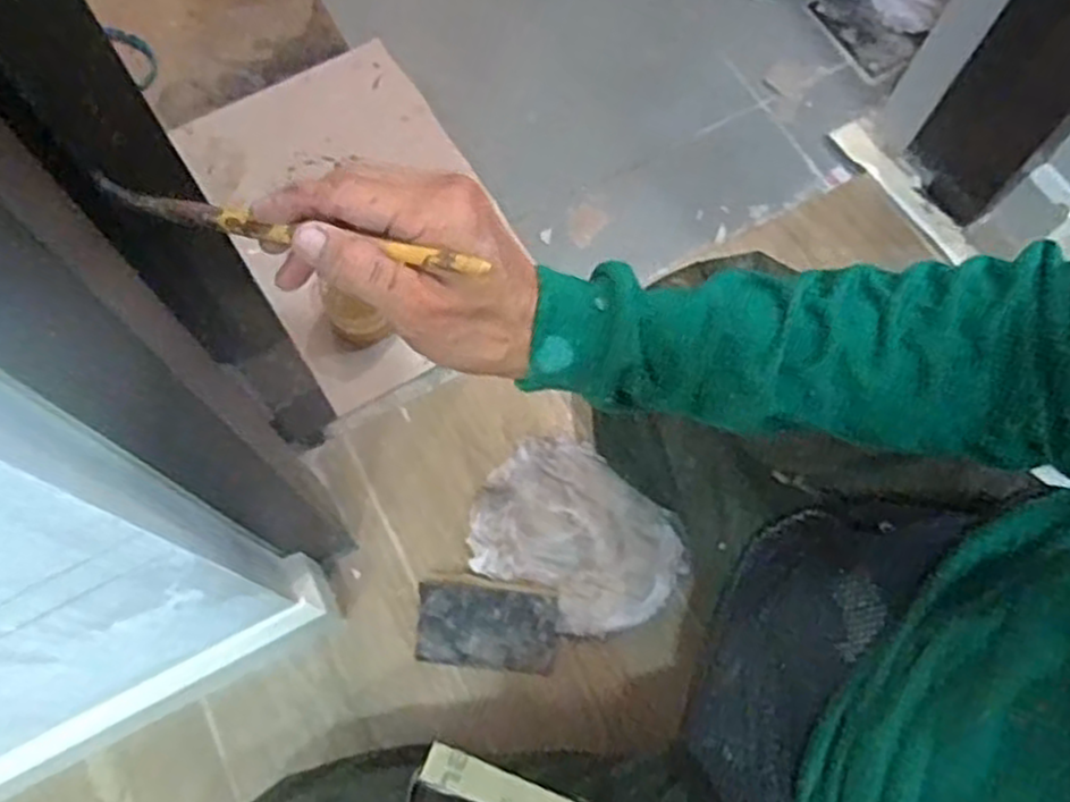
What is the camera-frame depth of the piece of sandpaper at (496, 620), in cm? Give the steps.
Edges: (416, 618), (560, 632)
Actual size across the view ≈ 12.4 cm
Size in the image = sqrt((560 - 416)^2 + (632 - 618)^2) = 145 px
Focal length ≈ 860 px
Depth = focal length * actual size / size in the image = 860 * 12.4 / 145 = 73.5 cm
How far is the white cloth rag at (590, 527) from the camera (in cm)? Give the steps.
Edges: (490, 473), (656, 619)
Actual size across the view ≈ 19.4 cm
Size in the image = sqrt((656 - 490)^2 + (619 - 473)^2) = 221 px
Depth = focal length * actual size / size in the image = 860 * 19.4 / 221 = 75.5 cm
